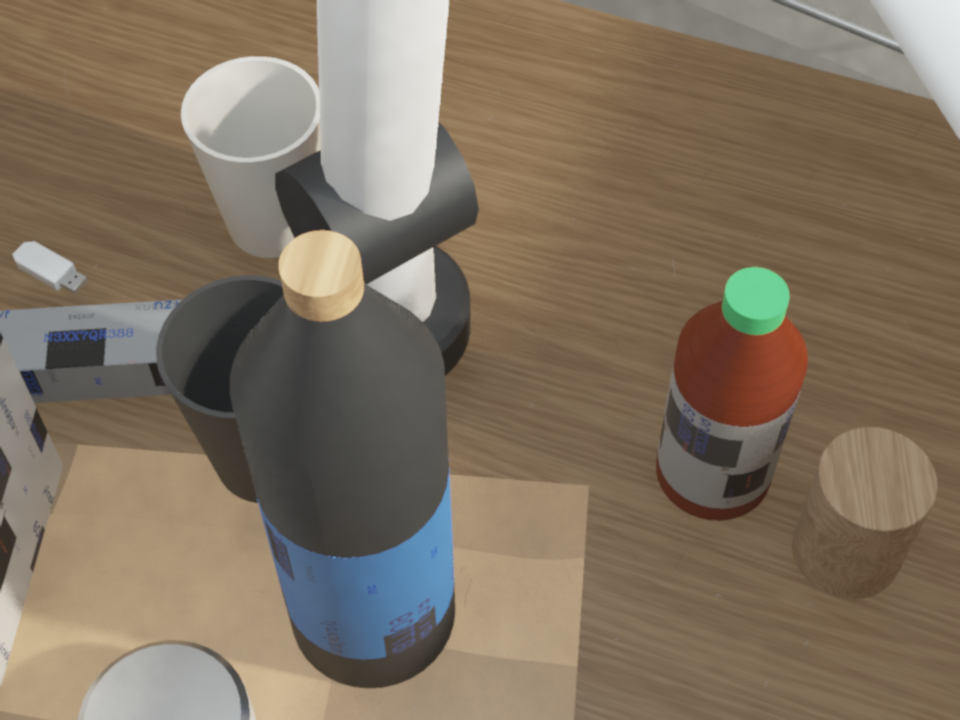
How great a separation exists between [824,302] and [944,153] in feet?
0.487

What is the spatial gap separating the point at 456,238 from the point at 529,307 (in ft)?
0.226

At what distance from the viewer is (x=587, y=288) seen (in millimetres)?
947

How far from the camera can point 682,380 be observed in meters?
0.776

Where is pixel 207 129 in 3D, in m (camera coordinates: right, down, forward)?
(-0.161, -0.136, 0.920)

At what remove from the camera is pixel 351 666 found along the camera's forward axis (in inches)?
30.86

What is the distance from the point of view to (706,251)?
3.155ft

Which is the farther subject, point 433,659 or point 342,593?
point 433,659

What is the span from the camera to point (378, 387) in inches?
23.66

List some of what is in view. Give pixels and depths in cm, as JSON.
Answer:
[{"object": "cup", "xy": [252, 126], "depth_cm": 94.6}]

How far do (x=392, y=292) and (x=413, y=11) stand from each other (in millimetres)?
230

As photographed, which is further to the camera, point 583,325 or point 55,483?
point 583,325

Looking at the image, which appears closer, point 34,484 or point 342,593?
point 342,593

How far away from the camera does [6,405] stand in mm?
783

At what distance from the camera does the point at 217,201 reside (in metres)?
0.927

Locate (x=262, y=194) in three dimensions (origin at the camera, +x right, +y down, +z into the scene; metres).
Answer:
(-0.125, -0.095, 0.897)

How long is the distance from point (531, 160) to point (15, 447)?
14.98 inches

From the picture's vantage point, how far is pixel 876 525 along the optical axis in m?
0.767
